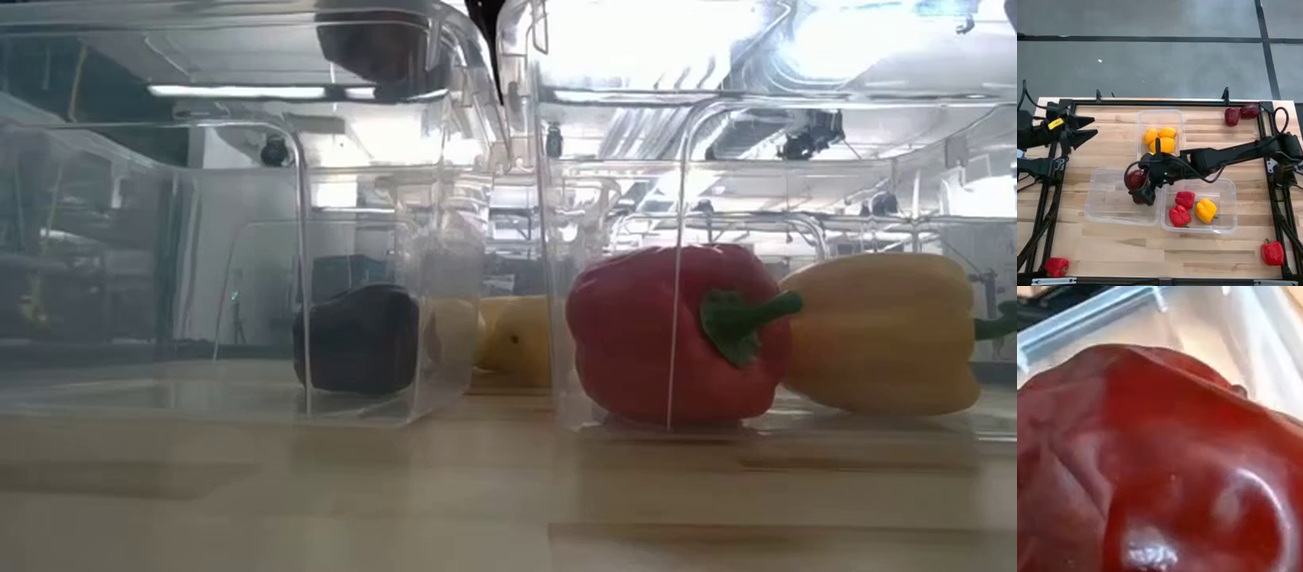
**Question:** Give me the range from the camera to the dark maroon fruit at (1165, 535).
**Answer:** 6.1 centimeters.

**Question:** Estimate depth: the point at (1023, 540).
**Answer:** 6.5 centimeters.

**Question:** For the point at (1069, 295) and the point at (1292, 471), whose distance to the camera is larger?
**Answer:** The point at (1069, 295).

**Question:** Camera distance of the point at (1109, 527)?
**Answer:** 6.0 centimeters.

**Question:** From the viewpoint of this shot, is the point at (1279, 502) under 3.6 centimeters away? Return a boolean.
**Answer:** False

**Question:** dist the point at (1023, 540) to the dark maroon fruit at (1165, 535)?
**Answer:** 2.1 centimeters.

